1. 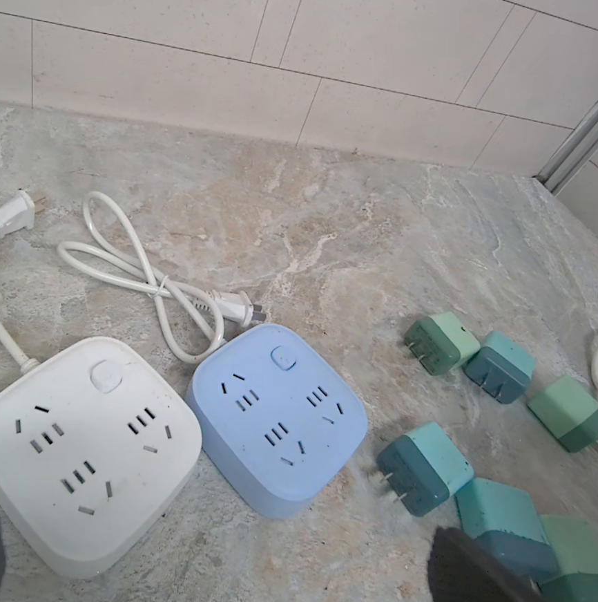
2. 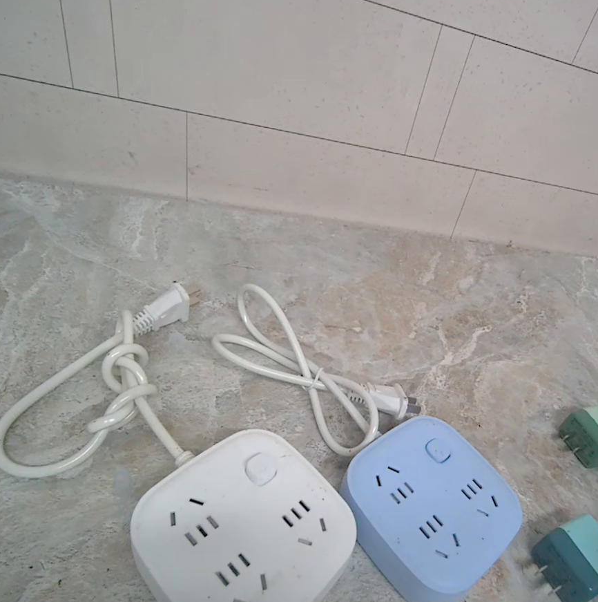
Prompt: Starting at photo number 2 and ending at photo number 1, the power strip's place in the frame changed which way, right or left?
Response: left

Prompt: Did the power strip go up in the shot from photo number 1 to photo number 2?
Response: no

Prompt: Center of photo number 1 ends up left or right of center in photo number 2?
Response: right

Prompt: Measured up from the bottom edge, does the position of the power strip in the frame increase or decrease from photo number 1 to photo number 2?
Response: decrease

